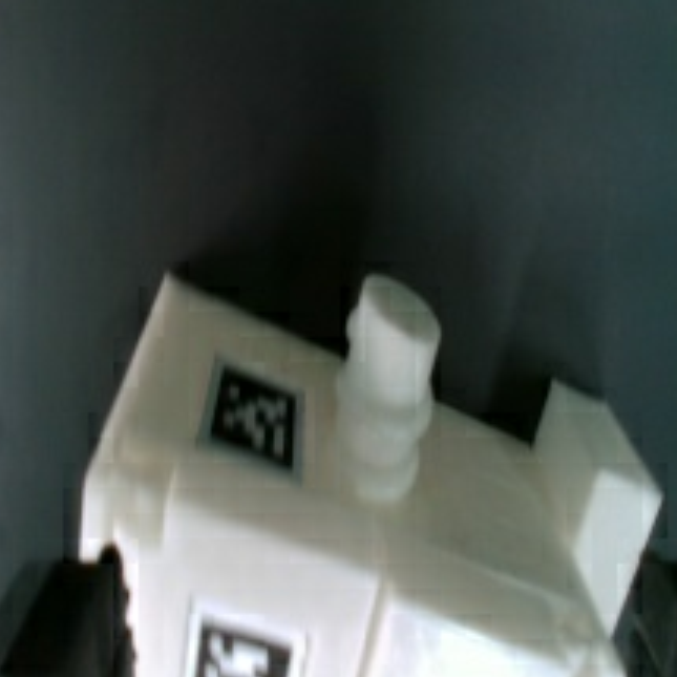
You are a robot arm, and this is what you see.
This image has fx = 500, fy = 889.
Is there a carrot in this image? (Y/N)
N
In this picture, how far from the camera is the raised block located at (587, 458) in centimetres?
14.1cm
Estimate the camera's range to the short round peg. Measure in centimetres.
11.6cm
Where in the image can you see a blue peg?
I can't spot any blue peg.
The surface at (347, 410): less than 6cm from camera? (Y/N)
N
